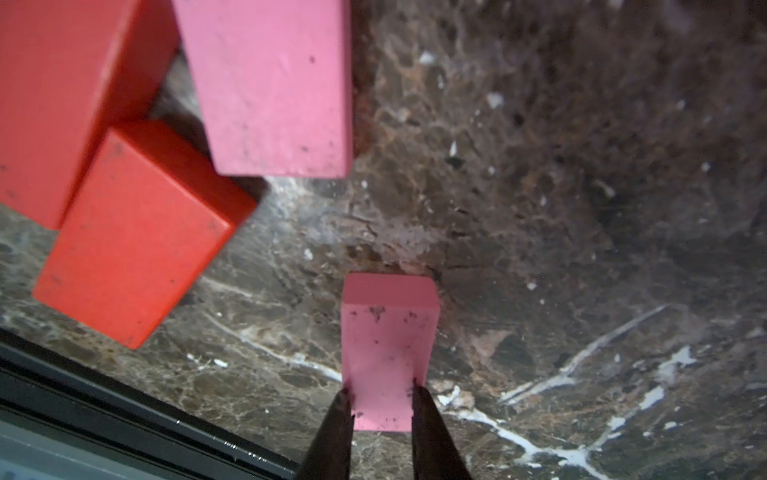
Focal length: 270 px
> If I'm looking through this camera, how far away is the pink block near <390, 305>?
Estimated at 0.079 m.
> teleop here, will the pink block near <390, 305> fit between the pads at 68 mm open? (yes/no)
Yes.
